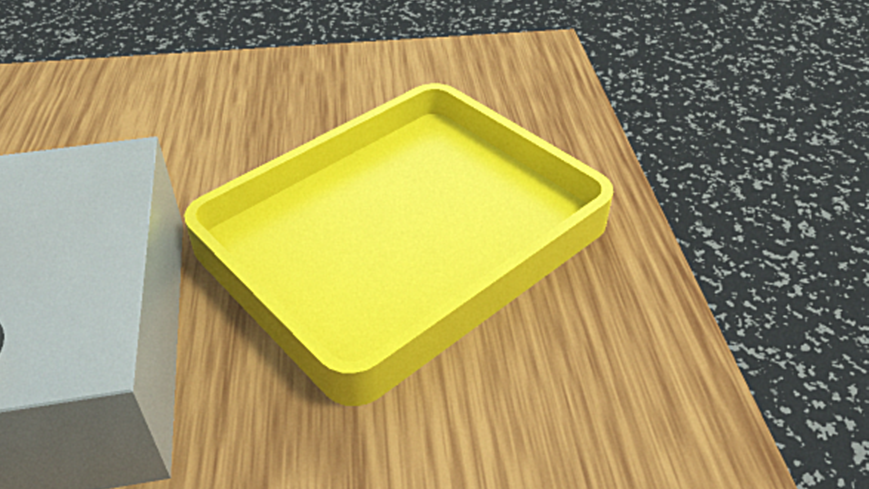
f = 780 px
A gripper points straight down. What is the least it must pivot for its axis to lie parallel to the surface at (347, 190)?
about 90 deg
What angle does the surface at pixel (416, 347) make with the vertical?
about 1 deg
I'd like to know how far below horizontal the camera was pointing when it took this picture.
about 44 deg
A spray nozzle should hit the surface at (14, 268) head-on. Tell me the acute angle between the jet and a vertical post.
about 0 deg
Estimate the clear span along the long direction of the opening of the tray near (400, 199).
about 0.11 m
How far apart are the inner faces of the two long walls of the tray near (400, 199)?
about 0.09 m
